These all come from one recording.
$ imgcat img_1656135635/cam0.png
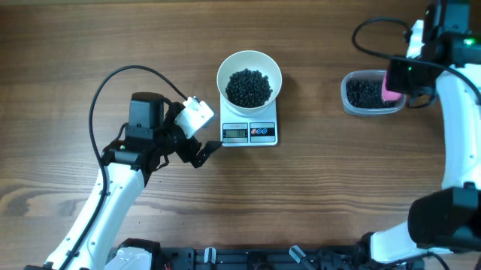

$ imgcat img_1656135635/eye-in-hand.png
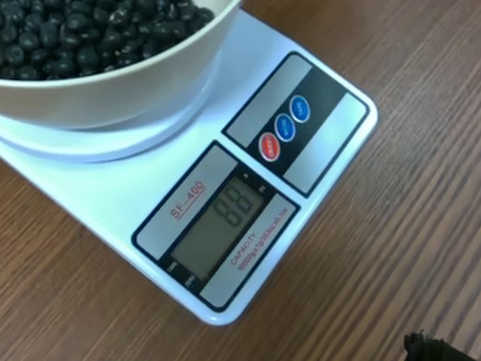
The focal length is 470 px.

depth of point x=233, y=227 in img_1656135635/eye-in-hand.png Close to 8.9 inches.
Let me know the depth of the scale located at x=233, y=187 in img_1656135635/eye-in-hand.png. The camera is 9.2 inches from the scale located at x=233, y=187 in img_1656135635/eye-in-hand.png.
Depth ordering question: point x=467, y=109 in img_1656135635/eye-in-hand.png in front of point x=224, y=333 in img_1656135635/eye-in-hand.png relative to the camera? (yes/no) No
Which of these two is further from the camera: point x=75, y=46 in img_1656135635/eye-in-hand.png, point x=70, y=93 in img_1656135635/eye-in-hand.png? That's point x=75, y=46 in img_1656135635/eye-in-hand.png.
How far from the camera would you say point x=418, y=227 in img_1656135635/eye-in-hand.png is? Around 10.2 inches.
